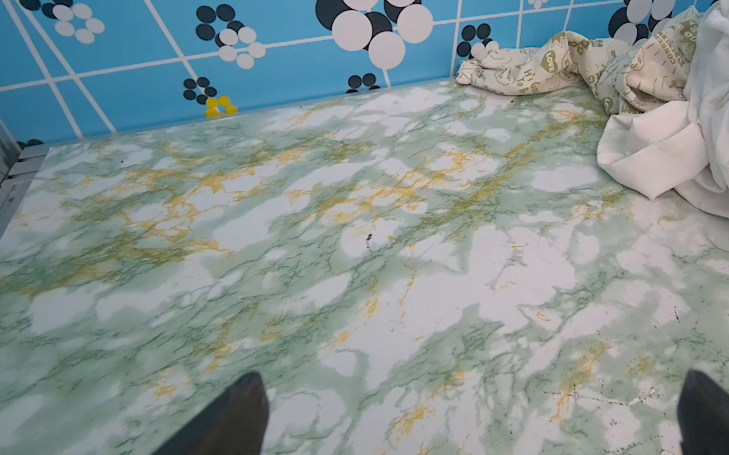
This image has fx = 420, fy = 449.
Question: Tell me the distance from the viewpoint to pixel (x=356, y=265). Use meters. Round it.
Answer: 0.41m

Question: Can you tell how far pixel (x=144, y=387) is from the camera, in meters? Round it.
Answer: 0.38m

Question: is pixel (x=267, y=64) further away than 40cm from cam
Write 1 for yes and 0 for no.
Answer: 1

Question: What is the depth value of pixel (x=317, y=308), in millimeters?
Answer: 393mm

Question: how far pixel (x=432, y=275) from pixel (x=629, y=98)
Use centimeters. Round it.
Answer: 33cm

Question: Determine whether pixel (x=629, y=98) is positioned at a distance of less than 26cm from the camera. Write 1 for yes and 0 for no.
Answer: 0

